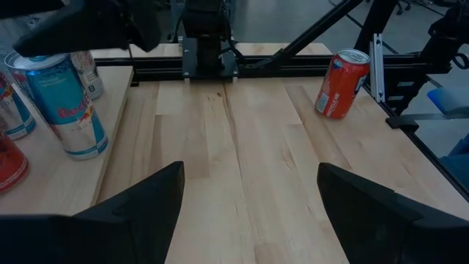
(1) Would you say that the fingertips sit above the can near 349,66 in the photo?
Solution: No.
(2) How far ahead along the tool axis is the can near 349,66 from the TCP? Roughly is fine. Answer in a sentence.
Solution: The gripper's remaining advance to be level with the can near 349,66 is 31 cm.
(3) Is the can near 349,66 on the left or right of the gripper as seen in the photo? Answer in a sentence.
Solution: Relative to the end effector, the can near 349,66 falls on the right.
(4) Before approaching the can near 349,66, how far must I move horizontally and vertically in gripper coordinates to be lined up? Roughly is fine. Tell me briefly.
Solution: It's 18 cm right and 3 cm up.
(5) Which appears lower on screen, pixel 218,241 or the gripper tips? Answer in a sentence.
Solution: In the picture, pixel 218,241 appears lower than the gripper tips.
